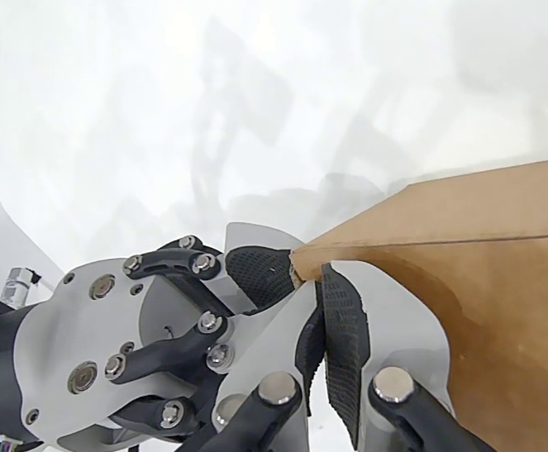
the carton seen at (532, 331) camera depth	8.1 cm
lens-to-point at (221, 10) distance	21.5 cm
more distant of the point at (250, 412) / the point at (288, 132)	the point at (288, 132)
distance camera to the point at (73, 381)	15.0 cm
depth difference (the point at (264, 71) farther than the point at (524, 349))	12.6 cm
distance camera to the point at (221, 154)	25.2 cm
